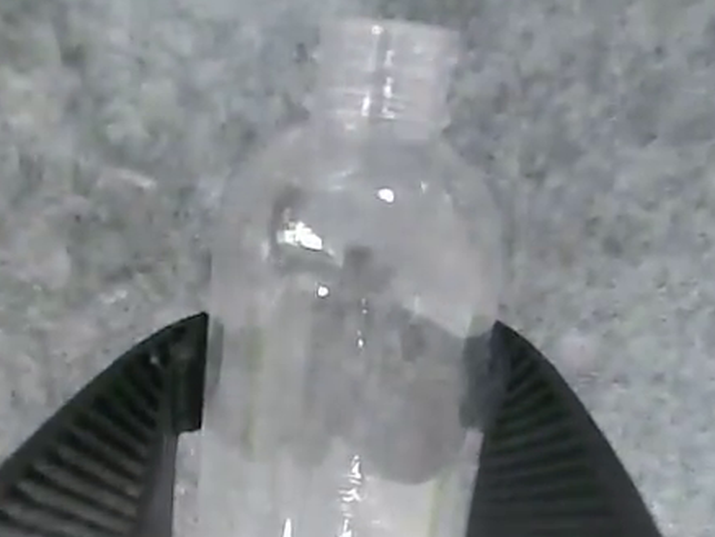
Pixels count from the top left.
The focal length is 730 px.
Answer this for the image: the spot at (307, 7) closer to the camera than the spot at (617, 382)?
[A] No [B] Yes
B
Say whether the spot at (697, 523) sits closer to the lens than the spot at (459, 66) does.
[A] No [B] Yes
A
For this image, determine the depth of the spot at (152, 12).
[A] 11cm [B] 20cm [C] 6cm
A
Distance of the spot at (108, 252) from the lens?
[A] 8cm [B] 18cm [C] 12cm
C
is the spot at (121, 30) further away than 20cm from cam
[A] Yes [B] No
B
